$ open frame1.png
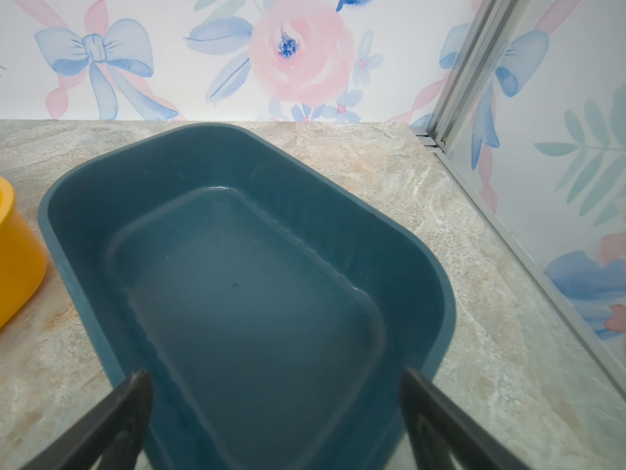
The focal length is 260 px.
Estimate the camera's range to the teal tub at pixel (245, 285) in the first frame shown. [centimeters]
19.9 cm
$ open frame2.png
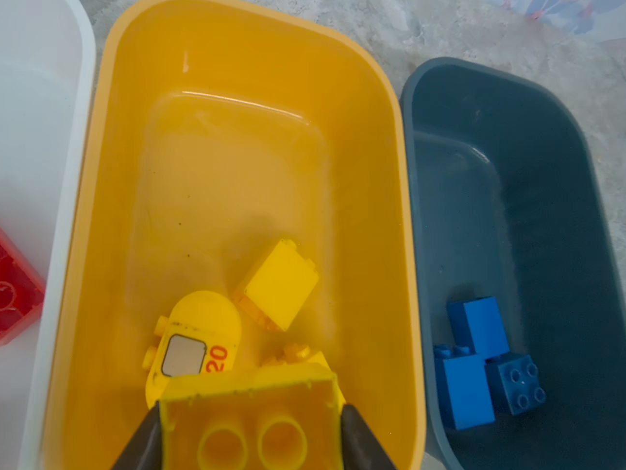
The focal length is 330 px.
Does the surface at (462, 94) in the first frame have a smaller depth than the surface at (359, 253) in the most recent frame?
nope
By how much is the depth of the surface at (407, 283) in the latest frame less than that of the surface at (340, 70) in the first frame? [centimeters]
20.4 cm
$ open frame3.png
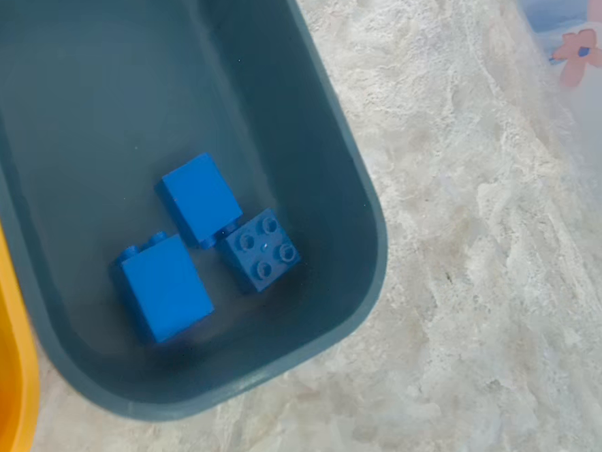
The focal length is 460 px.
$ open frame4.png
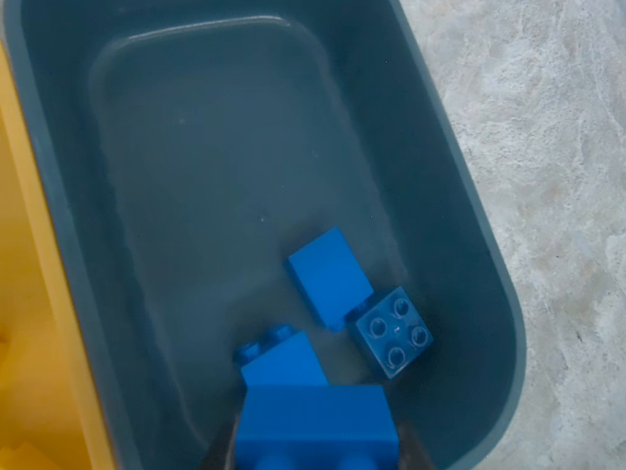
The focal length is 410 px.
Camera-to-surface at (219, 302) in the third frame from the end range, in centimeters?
16.6 cm
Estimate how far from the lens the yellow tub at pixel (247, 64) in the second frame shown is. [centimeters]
20.5 cm
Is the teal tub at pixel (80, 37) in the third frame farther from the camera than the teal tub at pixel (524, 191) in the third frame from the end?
nope
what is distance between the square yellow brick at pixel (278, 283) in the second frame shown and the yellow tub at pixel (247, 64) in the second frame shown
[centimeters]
13.0 cm
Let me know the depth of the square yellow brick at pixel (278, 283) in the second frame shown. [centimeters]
18.3 cm
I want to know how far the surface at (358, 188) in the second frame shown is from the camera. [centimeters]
22.5 cm
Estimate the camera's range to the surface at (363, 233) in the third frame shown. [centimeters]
23.8 cm
